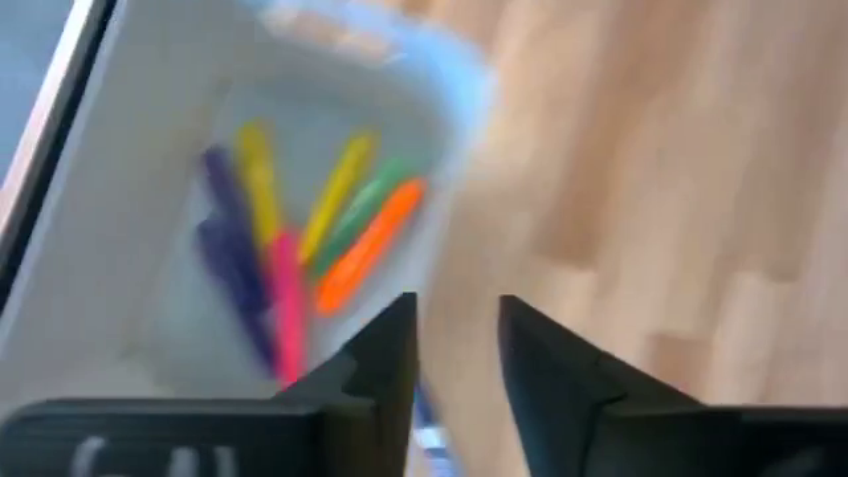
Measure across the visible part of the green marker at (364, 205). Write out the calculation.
Real size ≈ 7.5 cm
Endpoints: (311, 271), (401, 161)
Size in the image = √((401 − 311)² + (271 − 161)²) = 142 px
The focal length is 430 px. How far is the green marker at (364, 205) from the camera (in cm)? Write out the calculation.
Depth = focal length × real size / size in the image = 430 × 7.5 / 142 = 22.7 cm
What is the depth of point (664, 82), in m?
0.252
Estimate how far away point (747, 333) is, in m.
0.249
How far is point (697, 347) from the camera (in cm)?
24.6
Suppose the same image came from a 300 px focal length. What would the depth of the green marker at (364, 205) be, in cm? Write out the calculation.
Depth = focal length × real size / size in the image = 300 × 7.5 / 142 = 15.8 cm
